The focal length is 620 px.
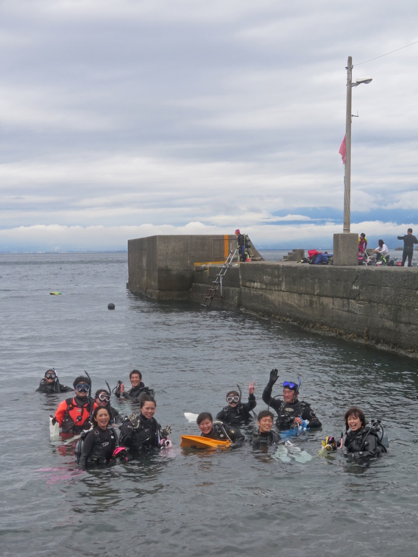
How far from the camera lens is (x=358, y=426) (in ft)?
26.0

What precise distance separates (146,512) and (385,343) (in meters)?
9.37

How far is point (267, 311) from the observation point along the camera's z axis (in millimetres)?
21266

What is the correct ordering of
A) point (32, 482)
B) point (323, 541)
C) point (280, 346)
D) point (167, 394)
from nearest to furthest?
1. point (323, 541)
2. point (32, 482)
3. point (167, 394)
4. point (280, 346)

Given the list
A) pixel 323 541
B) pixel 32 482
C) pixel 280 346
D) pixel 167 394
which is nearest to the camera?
pixel 323 541

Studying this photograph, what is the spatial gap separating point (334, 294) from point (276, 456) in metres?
9.20

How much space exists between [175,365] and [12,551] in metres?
8.61

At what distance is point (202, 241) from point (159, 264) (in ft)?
7.87

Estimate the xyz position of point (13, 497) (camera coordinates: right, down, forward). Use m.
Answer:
(-2.25, 2.52, 7.09)

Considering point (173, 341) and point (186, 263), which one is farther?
point (186, 263)

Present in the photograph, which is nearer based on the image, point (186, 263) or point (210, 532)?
point (210, 532)

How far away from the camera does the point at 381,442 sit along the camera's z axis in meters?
8.02

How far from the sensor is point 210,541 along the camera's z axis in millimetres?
5961

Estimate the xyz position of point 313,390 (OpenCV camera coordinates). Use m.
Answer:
(1.98, 2.11, 11.66)

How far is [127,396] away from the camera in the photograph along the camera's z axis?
453 inches

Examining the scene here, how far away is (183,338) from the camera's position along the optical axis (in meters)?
18.3

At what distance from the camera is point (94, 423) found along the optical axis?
7859mm

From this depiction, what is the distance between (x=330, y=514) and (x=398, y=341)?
8.35m

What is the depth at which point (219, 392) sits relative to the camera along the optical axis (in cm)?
1169

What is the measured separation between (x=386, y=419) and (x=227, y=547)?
15.1 feet

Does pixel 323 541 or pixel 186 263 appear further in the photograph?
pixel 186 263

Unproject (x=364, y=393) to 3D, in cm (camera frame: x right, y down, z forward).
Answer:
(284, 210, 1122)

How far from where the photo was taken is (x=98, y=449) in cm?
781
